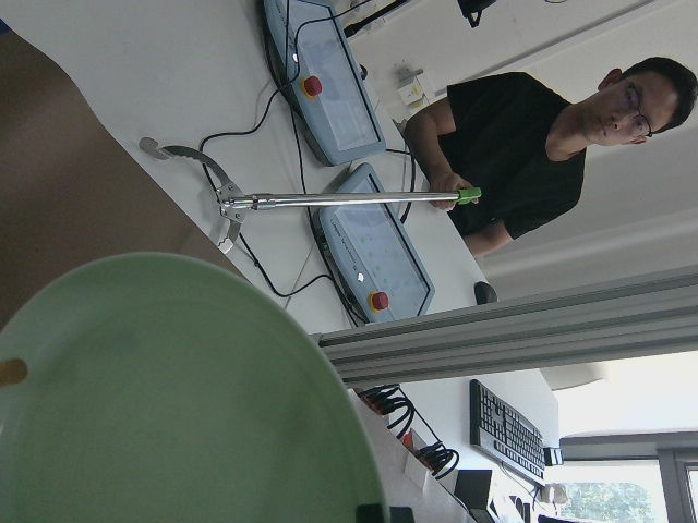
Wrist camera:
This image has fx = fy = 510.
Is the point at <473, 130> set back farther from the camera than the plate seen at <164, 402>? Write 1 for yes and 0 for no. 1
Camera-to-point at <470, 406> range? I'd say 1.086 metres.
I'd like the distance from the camera to the point at <509, 508>. It's about 0.979 metres away.
What's the 3D distance the plate seen at <164, 402> to the point at <496, 29>? They're about 2.193 metres apart.
Would the point at <467, 432> be farther from the viewpoint than the point at <32, 402>? Write 1 for yes and 0 for no. 1
